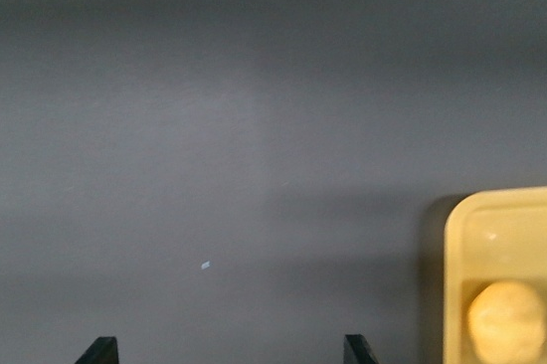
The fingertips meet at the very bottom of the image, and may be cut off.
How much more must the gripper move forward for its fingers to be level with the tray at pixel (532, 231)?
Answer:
Close to 0.213m.
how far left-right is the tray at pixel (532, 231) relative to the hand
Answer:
Estimate: 0.279m to the right.
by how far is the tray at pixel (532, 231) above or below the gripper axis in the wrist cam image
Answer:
Roughly 0.028m up.
